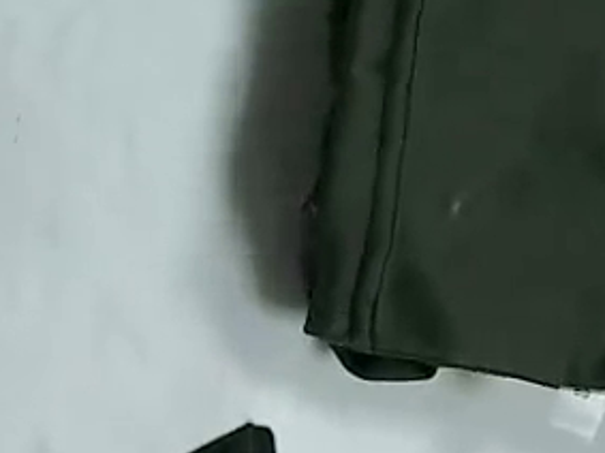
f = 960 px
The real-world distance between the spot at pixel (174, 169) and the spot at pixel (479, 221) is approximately 87 millimetres.
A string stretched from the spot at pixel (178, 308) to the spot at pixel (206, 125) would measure 54 millimetres.
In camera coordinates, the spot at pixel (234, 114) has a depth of 284 millimetres.
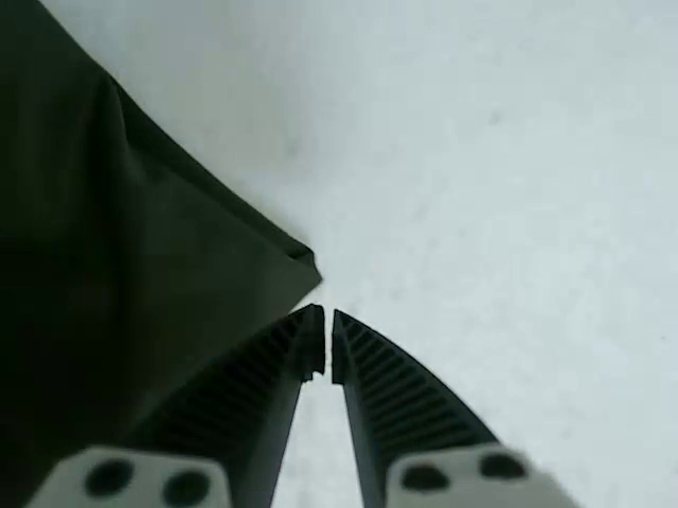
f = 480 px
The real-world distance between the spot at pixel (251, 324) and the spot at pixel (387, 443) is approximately 99 millimetres.
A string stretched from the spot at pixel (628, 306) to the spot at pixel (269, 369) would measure 155 millimetres.
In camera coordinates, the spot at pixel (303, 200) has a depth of 173 millimetres.
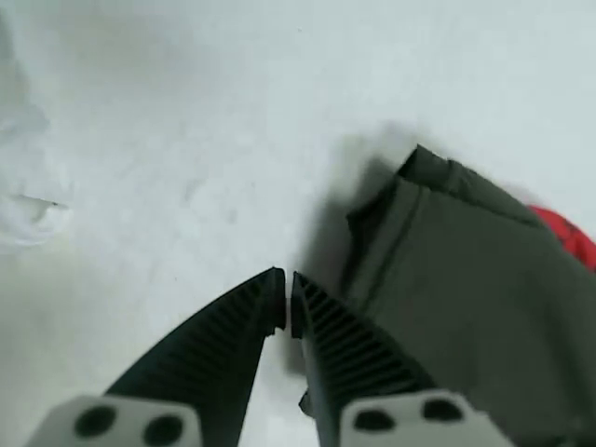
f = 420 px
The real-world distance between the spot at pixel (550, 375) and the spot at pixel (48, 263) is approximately 271 millimetres.
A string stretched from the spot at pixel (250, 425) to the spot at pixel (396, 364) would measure 194 millimetres.
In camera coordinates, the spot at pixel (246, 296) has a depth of 120 millimetres.
